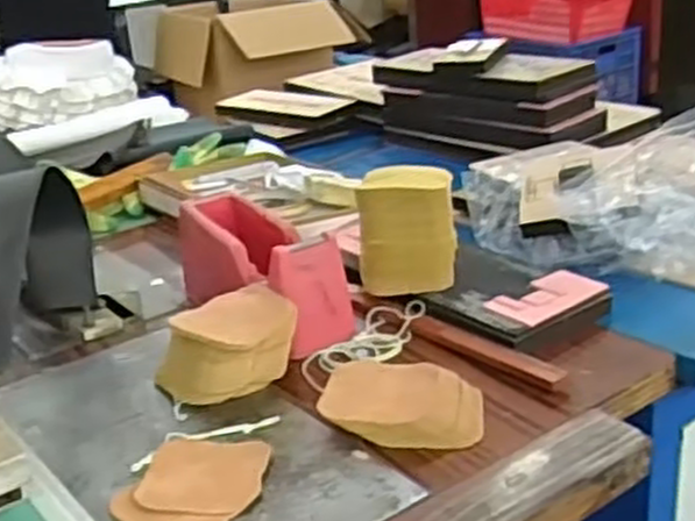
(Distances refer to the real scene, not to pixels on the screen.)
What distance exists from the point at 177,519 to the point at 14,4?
2.156 metres

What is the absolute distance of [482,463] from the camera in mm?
605

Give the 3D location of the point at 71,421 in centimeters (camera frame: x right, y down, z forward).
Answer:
(-20.8, 12.2, 69.8)

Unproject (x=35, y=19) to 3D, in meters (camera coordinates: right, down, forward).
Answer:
(-0.812, -0.627, 2.452)

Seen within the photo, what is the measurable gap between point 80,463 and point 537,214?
1.451ft

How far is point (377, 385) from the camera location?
0.653 metres

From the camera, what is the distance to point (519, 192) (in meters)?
0.912

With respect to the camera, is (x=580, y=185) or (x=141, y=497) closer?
(x=141, y=497)

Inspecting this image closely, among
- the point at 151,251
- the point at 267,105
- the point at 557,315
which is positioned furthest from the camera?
the point at 267,105

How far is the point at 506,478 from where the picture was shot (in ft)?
1.917

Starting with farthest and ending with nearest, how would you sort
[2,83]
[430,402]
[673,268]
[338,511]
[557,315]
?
[2,83] > [673,268] > [557,315] > [430,402] > [338,511]

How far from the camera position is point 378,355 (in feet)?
2.461

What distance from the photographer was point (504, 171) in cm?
96.3

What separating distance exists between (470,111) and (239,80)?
1.320m

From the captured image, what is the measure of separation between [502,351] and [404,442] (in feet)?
0.456

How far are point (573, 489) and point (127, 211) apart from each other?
70.4 cm

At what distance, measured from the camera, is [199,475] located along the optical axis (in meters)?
0.607

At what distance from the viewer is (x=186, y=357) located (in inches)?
27.24

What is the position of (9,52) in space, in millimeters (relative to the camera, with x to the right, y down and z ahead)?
(-846, -519, 2355)

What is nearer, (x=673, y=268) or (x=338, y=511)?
(x=338, y=511)

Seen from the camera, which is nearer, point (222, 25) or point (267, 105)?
point (267, 105)

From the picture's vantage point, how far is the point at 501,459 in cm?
60.4

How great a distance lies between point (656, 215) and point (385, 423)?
344 mm
